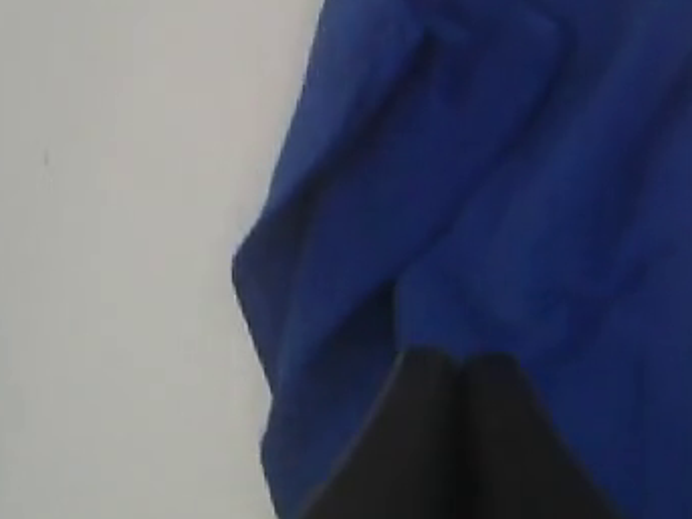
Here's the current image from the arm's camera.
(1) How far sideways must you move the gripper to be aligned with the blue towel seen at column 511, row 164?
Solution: 0.8in right
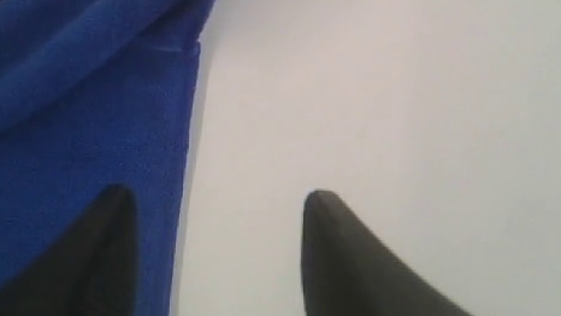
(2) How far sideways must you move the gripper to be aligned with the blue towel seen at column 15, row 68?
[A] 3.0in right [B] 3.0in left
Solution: B
